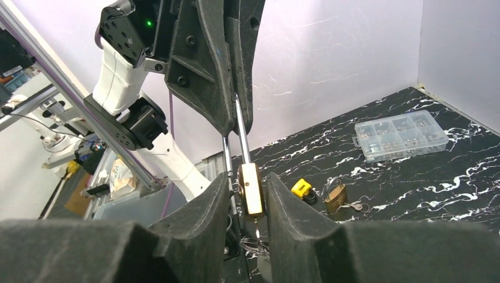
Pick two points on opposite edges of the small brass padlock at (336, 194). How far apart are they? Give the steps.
Actual size: about 5.1 cm
Edge pixels: (326, 196), (346, 193)
Size in pixels = sqrt((346 - 326)^2 + (196 - 193)^2) = 20 px
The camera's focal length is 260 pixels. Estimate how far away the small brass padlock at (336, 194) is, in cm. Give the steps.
Depth = focal length * actual size / size in pixels = 260 * 5.1 / 20 = 66.3 cm
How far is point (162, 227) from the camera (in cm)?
7.2
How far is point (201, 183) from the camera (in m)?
0.587
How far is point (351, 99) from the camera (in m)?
0.913
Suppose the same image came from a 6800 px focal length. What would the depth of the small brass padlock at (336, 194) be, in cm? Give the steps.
Depth = focal length * actual size / size in pixels = 6800 * 5.1 / 20 = 1734.0 cm
